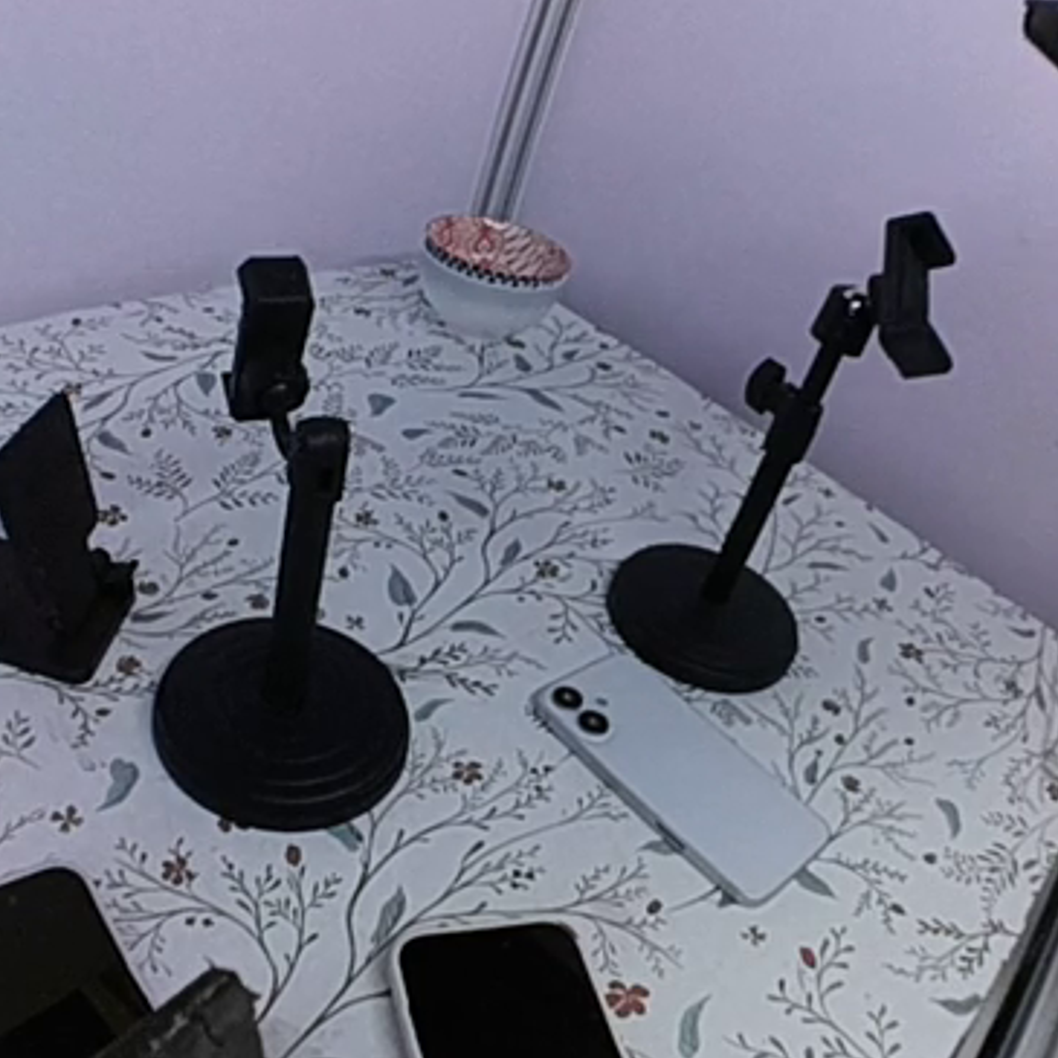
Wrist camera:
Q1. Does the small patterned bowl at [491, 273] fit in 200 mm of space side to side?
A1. Yes.

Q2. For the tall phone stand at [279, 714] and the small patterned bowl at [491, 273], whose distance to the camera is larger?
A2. The small patterned bowl.

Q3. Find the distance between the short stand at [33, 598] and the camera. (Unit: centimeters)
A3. 34.9 cm.

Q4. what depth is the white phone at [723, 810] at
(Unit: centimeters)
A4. 44.6 cm.

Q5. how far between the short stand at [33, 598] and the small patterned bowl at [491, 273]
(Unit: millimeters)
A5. 432 mm.

